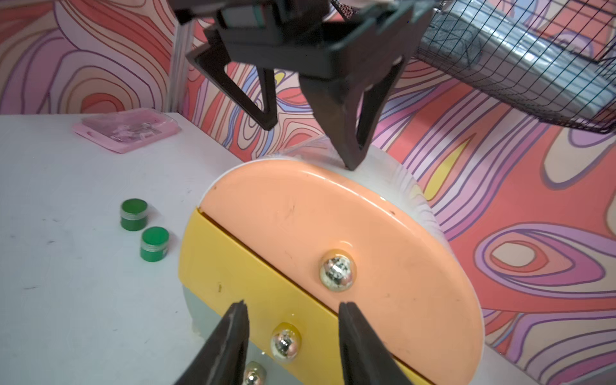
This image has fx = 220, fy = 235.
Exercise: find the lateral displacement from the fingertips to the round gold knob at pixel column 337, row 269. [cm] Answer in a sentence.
Centering the tool tip on the round gold knob at pixel column 337, row 269 calls for a sideways translation of 2.3 centimeters right.
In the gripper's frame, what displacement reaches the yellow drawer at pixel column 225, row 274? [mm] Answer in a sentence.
It's 56 millimeters left, 40 millimeters down and 60 millimeters forward in the gripper's frame.
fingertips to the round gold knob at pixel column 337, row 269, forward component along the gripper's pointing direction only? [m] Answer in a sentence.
Moving straight along its axis, the tool tip reaches the level of the round gold knob at pixel column 337, row 269 after 0.034 meters.
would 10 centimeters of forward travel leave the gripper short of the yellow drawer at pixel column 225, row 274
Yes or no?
No.
